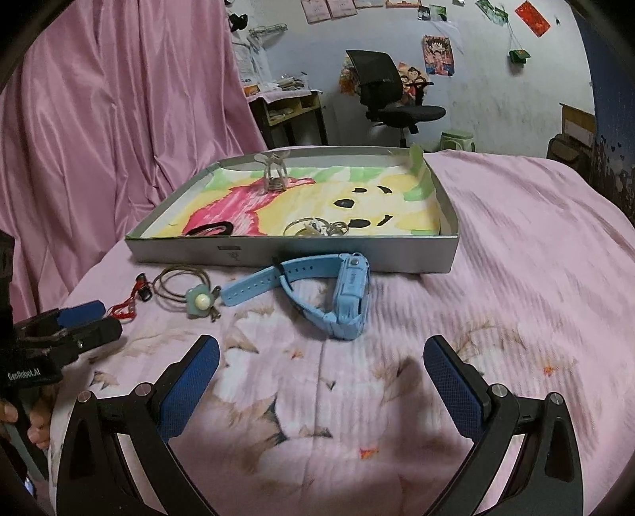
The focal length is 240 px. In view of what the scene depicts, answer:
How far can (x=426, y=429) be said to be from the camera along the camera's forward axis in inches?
3.56

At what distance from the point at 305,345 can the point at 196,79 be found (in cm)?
118.7

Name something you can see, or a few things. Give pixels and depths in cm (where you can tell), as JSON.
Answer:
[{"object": "blue watch", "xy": [337, 294], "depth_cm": 14.1}, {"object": "flower charm", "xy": [201, 304], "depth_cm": 16.4}, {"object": "shallow grey box", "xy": [410, 256], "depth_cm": 16.8}, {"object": "desk", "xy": [286, 107], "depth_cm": 118.4}, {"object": "black office chair", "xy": [389, 95], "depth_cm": 136.0}, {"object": "pink satin curtain", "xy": [99, 119]}]

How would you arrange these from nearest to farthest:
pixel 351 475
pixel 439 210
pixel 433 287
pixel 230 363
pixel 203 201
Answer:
pixel 351 475, pixel 230 363, pixel 433 287, pixel 439 210, pixel 203 201

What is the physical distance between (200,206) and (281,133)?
1933 millimetres

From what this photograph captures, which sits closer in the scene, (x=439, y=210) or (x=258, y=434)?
(x=258, y=434)

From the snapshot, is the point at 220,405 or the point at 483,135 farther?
the point at 483,135

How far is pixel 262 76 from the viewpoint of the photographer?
1.48 m

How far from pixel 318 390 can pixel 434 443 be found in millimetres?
68

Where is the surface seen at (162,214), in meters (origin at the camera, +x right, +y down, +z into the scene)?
(-0.223, -0.075, 0.288)

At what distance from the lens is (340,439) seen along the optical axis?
0.314ft

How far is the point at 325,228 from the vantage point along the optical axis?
9.25 inches

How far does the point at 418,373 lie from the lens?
0.377 feet

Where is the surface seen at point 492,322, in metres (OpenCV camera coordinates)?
(0.111, 0.035, 0.125)

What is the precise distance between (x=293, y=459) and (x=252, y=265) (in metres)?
0.15

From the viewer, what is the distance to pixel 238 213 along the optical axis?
28.9 cm

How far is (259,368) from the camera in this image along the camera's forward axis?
0.449 feet

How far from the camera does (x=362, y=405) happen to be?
0.11 m
